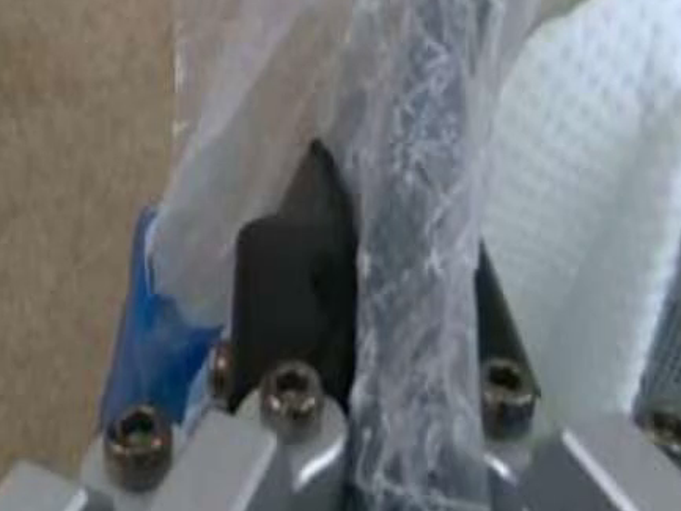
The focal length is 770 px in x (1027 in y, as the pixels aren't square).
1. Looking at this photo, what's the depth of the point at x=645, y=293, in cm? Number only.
14.5
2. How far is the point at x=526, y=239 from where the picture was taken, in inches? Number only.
5.6
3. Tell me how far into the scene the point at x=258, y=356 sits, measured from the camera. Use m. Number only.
0.101
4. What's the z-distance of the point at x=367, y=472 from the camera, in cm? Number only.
9.1
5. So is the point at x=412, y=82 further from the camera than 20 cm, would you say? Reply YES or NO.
NO
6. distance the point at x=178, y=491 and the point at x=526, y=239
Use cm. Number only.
8.4
